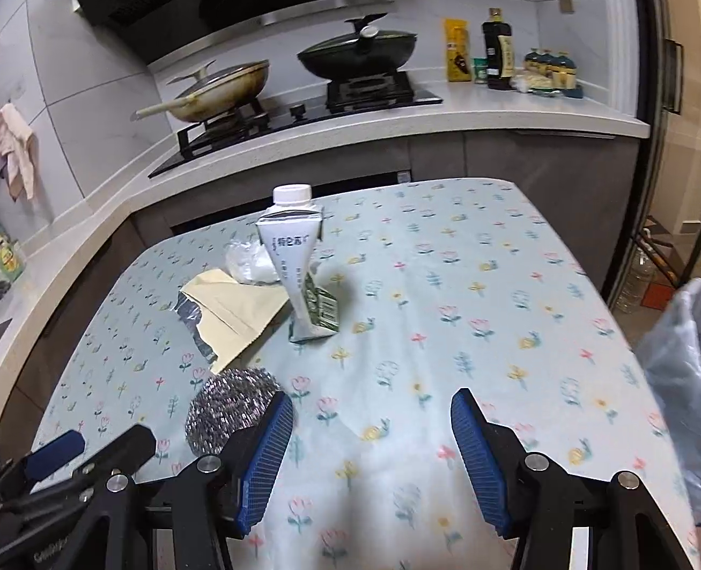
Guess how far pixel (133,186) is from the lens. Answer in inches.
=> Approximately 30 in
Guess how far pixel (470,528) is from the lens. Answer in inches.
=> Approximately 6 in
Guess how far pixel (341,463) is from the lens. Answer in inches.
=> Approximately 8 in
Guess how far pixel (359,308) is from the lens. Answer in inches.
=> Approximately 12 in
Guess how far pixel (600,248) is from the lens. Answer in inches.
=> Approximately 31 in
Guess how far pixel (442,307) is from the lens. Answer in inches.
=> Approximately 11 in
